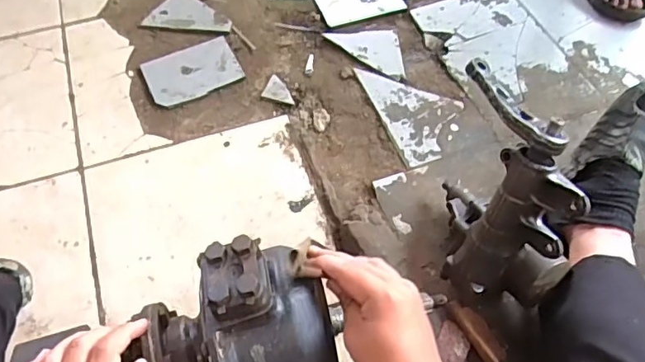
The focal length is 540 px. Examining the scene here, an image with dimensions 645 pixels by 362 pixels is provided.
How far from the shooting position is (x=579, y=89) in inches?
41.73

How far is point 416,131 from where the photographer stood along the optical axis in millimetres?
1015

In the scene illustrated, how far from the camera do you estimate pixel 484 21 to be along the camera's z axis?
1162 millimetres

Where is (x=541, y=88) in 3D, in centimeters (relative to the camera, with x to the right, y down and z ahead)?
(43.6, -18.4, 106.4)

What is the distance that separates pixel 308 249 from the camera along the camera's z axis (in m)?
0.521

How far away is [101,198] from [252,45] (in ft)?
1.444

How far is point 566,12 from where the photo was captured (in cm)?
117.1

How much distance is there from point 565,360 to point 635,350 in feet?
0.258

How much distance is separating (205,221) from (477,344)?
49.1 centimetres

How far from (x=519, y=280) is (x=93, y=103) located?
84.8 cm

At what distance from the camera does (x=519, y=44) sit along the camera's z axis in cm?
112.0

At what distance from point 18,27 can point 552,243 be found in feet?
3.734

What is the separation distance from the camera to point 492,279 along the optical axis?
77.6 cm

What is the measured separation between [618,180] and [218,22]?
838 millimetres

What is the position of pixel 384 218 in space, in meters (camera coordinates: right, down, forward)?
(0.106, 0.065, 0.917)

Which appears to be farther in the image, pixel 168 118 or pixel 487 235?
pixel 168 118

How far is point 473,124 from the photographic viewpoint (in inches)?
40.32

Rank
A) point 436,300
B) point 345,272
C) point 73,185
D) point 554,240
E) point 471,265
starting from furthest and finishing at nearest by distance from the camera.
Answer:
point 73,185
point 471,265
point 554,240
point 436,300
point 345,272

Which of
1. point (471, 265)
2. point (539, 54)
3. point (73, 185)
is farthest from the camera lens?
point (539, 54)

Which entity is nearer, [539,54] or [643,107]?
[643,107]

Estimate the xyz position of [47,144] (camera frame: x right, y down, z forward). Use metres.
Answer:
(-0.521, -0.069, 1.018)

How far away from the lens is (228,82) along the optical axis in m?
1.078

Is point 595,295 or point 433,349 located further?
point 595,295
